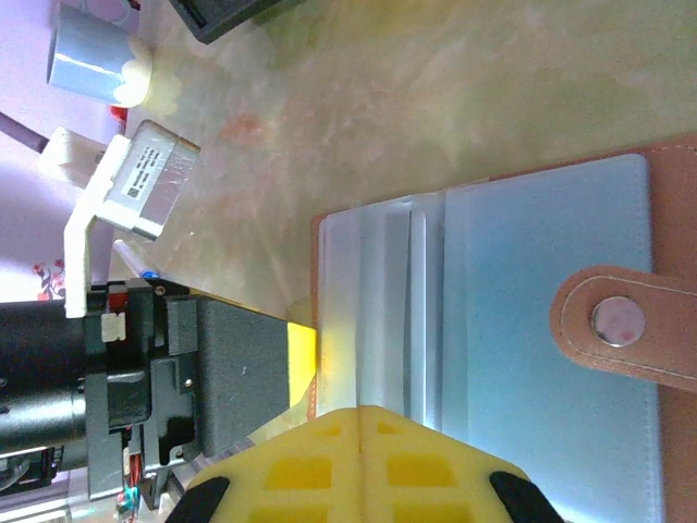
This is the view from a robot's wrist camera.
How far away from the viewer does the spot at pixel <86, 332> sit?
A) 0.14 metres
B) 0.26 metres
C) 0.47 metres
A
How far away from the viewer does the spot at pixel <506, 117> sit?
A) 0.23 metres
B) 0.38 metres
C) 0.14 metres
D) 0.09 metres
C
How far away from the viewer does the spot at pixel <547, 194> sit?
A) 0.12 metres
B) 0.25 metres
A
